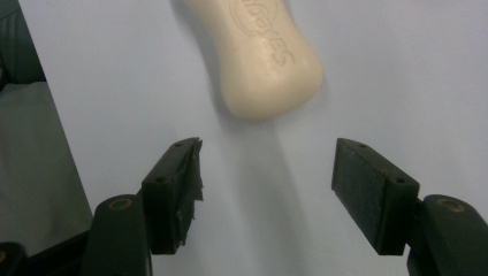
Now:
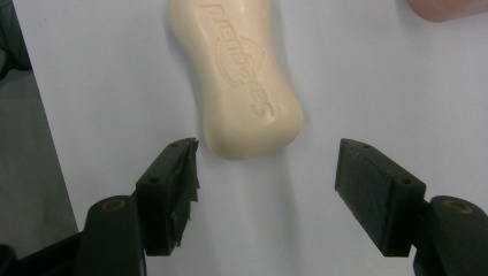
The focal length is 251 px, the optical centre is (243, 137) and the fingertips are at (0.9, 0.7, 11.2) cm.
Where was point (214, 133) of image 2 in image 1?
[235, 89]
